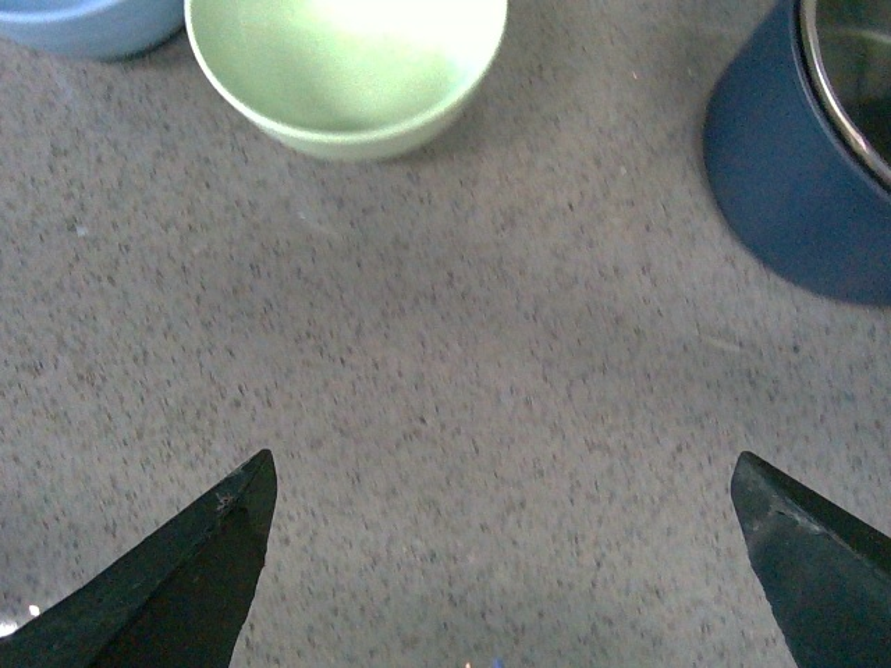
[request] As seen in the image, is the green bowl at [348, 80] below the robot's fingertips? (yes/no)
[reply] No.
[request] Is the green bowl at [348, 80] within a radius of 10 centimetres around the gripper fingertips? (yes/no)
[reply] no
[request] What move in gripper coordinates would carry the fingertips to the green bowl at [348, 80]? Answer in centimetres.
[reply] Shift 5.9 centimetres to the left, 4.4 centimetres up and 23.8 centimetres forward.
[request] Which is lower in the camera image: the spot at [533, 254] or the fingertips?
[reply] The fingertips are lower in the camera image.
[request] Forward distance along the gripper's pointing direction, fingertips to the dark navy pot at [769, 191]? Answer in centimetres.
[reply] 16.1 centimetres or so.
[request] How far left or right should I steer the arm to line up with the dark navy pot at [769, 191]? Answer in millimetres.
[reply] Best guess: 130 millimetres to the right.
